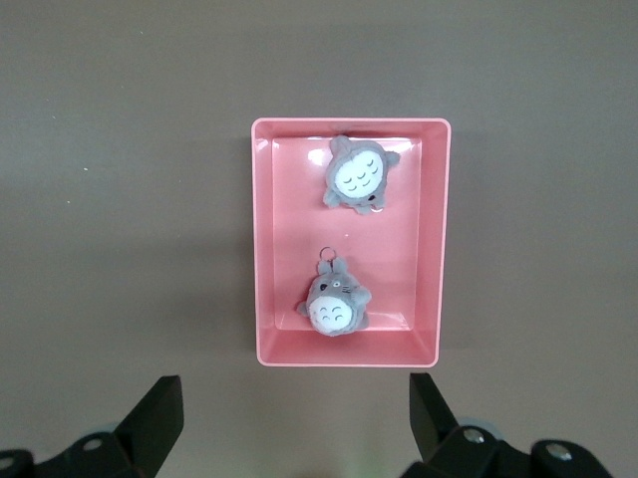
Input: Check whether the width of the pink bin at <261, 248> is under 50 cm.
Output: Yes
Input: please estimate depth for the pink bin at <261, 248>
I need it in cm. A rough figure will do.
Output: 52 cm
